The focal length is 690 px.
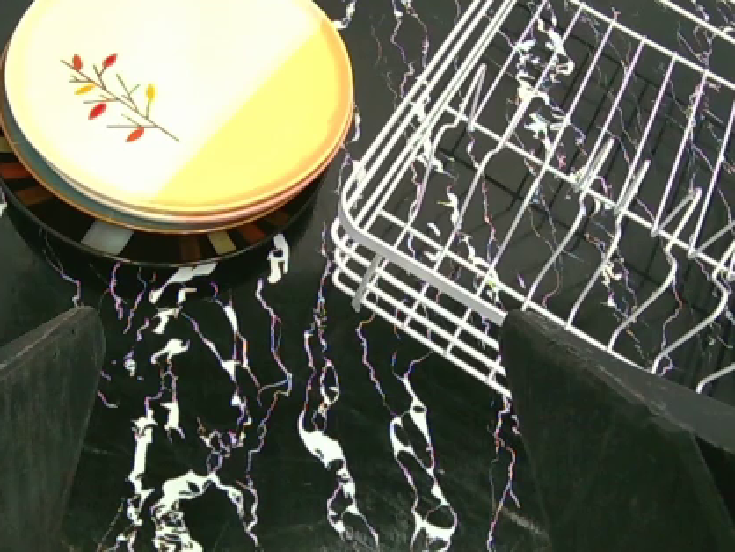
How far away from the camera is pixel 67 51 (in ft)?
1.290

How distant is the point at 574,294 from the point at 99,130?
0.328 metres

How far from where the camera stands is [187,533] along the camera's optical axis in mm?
358

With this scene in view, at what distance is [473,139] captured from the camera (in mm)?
520

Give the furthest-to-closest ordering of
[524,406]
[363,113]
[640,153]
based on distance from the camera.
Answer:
[640,153]
[363,113]
[524,406]

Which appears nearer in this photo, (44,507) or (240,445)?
(44,507)

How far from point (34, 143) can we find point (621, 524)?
0.353 metres

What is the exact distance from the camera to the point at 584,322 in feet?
1.572

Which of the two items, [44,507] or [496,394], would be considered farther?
[496,394]

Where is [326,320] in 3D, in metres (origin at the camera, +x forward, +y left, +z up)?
(0.428, 0.026, -0.028)

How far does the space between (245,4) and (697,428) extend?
16.57 inches

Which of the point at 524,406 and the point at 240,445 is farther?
the point at 240,445

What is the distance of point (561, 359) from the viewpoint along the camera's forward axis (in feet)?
0.394

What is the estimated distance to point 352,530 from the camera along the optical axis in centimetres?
38.2

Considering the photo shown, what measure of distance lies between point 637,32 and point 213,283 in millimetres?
454

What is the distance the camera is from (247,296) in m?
0.420

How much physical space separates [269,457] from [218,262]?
0.403ft

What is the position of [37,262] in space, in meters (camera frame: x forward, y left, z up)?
(0.393, 0.196, 0.008)

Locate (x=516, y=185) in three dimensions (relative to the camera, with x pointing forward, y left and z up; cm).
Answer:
(51.4, -10.9, 6.7)

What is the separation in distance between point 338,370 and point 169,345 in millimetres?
101

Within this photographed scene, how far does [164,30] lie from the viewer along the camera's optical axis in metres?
0.416

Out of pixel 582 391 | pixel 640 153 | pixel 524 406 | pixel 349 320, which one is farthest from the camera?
pixel 640 153

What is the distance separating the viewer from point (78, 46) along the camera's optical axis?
39.7cm
